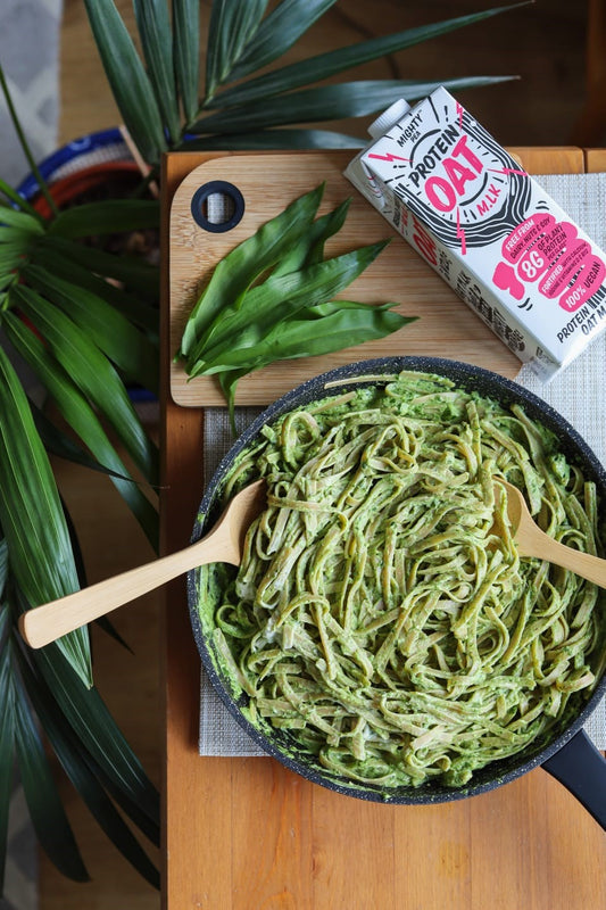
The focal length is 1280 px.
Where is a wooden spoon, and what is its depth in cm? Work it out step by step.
Position in the image: (147, 576)
Edges: (24, 637), (265, 501)
Apparent size = sqrt((265 - 24)**2 + (637 - 501)**2) = 277 px
Real size ~ 17.8 cm
Depth = focal length * real size / apparent size = 1280 * 17.8 / 277 = 82.3 cm
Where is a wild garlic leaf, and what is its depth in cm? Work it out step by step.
Position in the image: (248, 266)
Edges: (180, 353), (321, 184)
Apparent size = sqrt((321 - 180)**2 + (353 - 184)**2) = 220 px
Real size ~ 15.9 cm
Depth = focal length * real size / apparent size = 1280 * 15.9 / 220 = 92.5 cm
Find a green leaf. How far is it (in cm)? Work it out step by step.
Position in the image: (330, 104)
Edges: (196, 124), (507, 76)
Apparent size = sqrt((507 - 196)**2 + (124 - 76)**2) = 315 px
Real size ~ 24.1 cm
Depth = focal length * real size / apparent size = 1280 * 24.1 / 315 = 97.9 cm
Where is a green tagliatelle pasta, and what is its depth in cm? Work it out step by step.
Position in the image: (407, 585)
Edges: (397, 377), (417, 783)
Apparent size = sqrt((417 - 397)**2 + (783 - 377)**2) = 406 px
Real size ~ 27.7 cm
Depth = focal length * real size / apparent size = 1280 * 27.7 / 406 = 87.3 cm
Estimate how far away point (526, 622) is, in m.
0.872
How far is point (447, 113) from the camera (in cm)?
87.6
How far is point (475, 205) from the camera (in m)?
0.870
